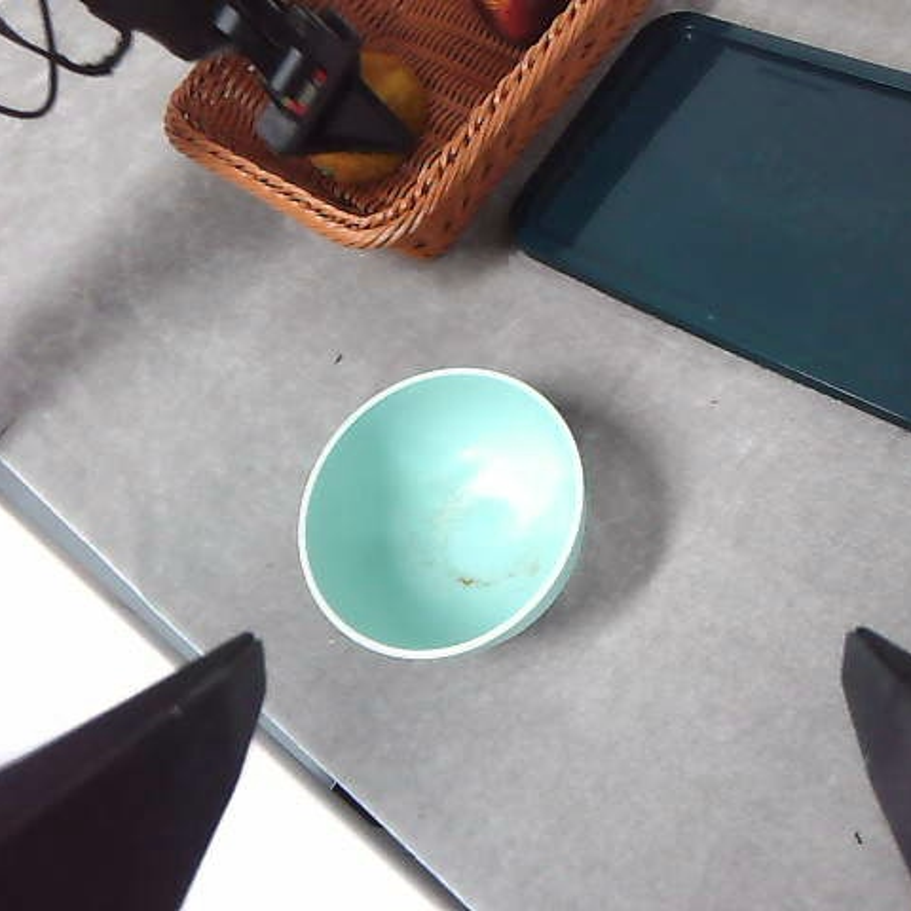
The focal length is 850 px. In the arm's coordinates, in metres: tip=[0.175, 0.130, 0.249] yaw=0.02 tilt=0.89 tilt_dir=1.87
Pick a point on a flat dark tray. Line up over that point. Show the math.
Flat dark tray: at (843, 217)
Spot straight below the gripper: (741, 802)
Gap right in the image ≈ 0.070 m
Gap up in the image ≈ 0.248 m
Image right, in the arm's axes = (cos(yaw), sin(yaw)) = (cos(0.02), sin(0.02)) = (1.000, 0.020)
Image up, in the arm's axes = (-sin(yaw), cos(yaw)) = (-0.020, 1.000)
Move = gap right × image right + gap up × image up = 0.070 × (1.000, 0.020) + 0.248 × (-0.020, 1.000) = (0.065, 0.249) m
Goal = tip + move = (0.175, 0.130) + (0.065, 0.249) = (0.240, 0.379) m
Length of the move = √(0.065² + 0.249²) = 0.257 m
Lined up to begin with (within 0.02 m)? 0.257 ≥ 0.02, so no
